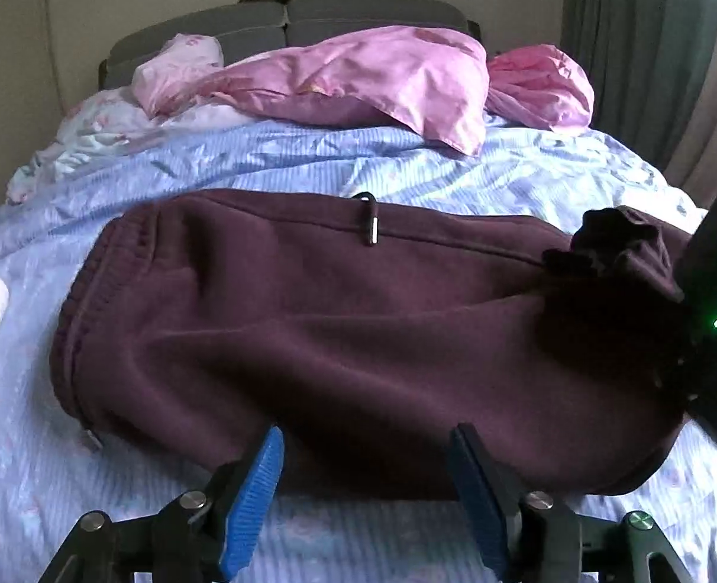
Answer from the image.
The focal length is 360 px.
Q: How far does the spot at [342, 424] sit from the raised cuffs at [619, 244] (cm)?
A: Approximately 21.8 cm.
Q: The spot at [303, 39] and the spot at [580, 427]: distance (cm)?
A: Approximately 174.1 cm.
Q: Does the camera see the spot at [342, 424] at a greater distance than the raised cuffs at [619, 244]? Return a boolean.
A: False
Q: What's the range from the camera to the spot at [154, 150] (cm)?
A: Approximately 48.7 cm.
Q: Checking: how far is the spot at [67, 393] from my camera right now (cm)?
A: Approximately 14.1 cm.
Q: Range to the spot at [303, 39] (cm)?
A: Approximately 134.5 cm.
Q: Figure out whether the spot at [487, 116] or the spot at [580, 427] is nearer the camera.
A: The spot at [580, 427].
